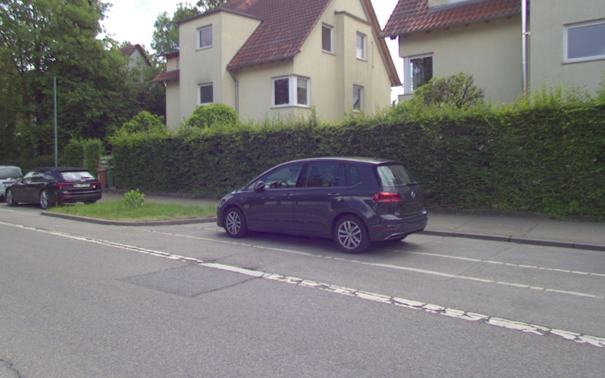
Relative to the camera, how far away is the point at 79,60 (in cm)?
2554

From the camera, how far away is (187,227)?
433 inches

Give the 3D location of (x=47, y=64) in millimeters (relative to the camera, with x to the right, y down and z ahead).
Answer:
(-14636, -6948, 25285)

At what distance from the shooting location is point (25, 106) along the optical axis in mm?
27213

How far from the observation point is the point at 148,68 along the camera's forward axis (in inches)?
1133

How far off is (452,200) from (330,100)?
40.8 feet

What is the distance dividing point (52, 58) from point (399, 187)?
27.9 m

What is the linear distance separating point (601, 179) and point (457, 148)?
2916mm

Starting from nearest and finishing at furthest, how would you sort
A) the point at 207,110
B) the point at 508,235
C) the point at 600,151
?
the point at 508,235 < the point at 600,151 < the point at 207,110

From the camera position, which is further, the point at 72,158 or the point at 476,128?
the point at 72,158

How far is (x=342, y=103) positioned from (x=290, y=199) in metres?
15.8

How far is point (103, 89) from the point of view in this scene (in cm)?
2681

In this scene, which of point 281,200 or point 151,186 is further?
point 151,186

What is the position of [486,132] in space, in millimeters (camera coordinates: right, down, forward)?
(4375, -1326, 11463)

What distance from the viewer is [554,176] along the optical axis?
416 inches

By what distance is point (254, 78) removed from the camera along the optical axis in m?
21.9

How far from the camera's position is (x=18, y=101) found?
27.1 m

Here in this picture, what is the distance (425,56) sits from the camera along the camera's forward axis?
17.3m

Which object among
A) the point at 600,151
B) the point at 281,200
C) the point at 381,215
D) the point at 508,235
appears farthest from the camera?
the point at 600,151

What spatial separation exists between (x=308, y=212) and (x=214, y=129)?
32.3 feet

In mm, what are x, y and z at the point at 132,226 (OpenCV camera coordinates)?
(-4234, 894, 11302)

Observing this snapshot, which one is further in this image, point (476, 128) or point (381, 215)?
point (476, 128)

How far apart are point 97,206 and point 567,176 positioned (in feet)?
42.8
